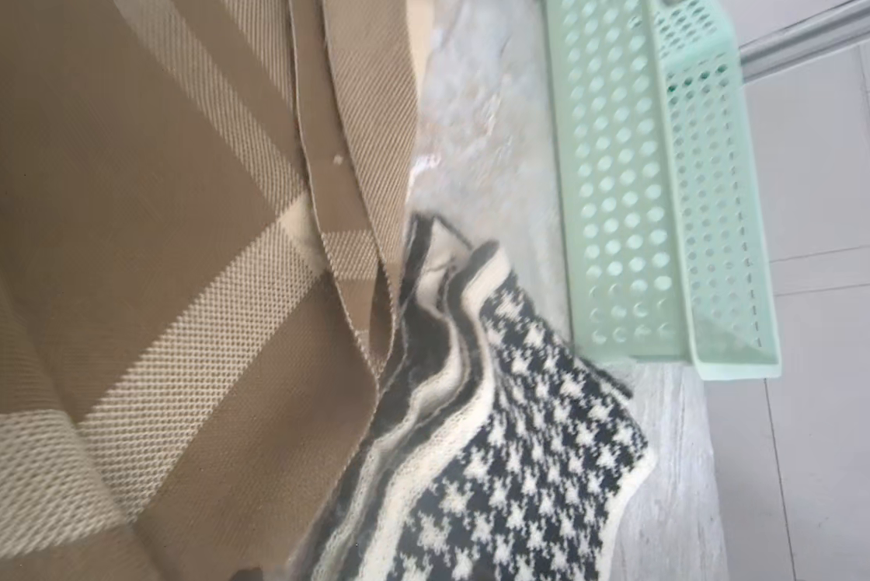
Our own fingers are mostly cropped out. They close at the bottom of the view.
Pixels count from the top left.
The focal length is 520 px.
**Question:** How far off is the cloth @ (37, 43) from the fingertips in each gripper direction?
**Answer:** 4.0 in to the left, 3.0 in up and 4.3 in forward from the fingertips.

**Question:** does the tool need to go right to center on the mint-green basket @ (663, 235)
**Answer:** Yes

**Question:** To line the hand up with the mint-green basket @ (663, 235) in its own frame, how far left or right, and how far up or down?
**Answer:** The sideways and vertical offset from the gripper's axis to the mint-green basket @ (663, 235) is 7.5 in to the right and 1.7 in down.

